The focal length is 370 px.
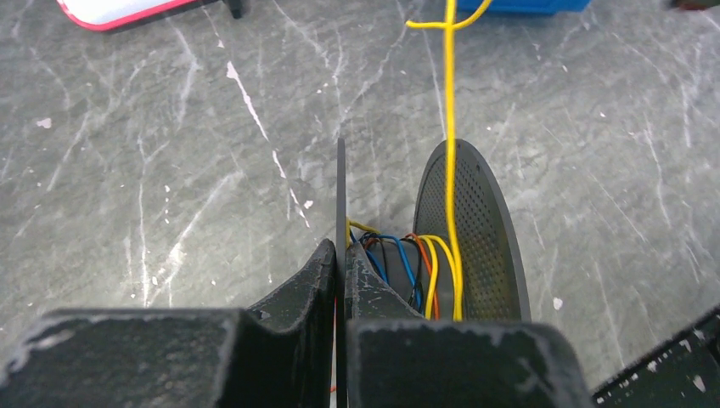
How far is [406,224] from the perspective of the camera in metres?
0.340

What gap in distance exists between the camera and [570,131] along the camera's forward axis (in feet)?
1.272

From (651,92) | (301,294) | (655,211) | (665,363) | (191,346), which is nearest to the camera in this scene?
(191,346)

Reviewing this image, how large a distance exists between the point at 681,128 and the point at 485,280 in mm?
399

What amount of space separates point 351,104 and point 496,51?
0.598 ft

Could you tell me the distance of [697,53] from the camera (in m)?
0.438

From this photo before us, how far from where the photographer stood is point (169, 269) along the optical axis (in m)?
0.311

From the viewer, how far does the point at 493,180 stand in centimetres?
17.1

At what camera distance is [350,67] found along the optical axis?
1.274 feet

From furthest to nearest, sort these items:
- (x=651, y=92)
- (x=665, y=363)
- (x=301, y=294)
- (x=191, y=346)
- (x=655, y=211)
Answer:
(x=651, y=92)
(x=655, y=211)
(x=665, y=363)
(x=301, y=294)
(x=191, y=346)

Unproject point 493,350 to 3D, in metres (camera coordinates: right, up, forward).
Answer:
(0.012, -0.013, 0.032)

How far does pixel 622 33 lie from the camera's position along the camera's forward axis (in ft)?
1.436

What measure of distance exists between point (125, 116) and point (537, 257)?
415 millimetres

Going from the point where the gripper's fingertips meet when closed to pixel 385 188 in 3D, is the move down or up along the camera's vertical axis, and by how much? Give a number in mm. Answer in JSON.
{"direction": "up", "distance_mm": 35}

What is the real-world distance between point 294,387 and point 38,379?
0.114 ft

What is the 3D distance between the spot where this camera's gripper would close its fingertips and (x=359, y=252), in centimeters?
2.3

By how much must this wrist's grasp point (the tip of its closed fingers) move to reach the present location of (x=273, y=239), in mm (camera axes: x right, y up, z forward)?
(-70, -12, 177)

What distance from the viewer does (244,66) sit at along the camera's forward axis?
1.239ft

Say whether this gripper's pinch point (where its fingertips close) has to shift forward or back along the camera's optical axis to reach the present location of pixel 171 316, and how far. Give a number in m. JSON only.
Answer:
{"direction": "back", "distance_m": 0.115}

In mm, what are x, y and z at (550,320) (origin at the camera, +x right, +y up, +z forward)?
(171, -101, 325)

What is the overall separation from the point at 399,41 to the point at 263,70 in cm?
15.2

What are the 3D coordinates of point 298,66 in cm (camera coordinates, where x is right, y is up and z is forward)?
(-6.4, 14.6, 38.3)

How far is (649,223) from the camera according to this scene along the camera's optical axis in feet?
1.188

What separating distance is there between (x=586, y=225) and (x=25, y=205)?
516 millimetres

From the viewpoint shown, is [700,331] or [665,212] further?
[665,212]

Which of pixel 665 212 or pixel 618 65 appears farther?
pixel 618 65

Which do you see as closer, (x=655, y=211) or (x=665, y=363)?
(x=665, y=363)
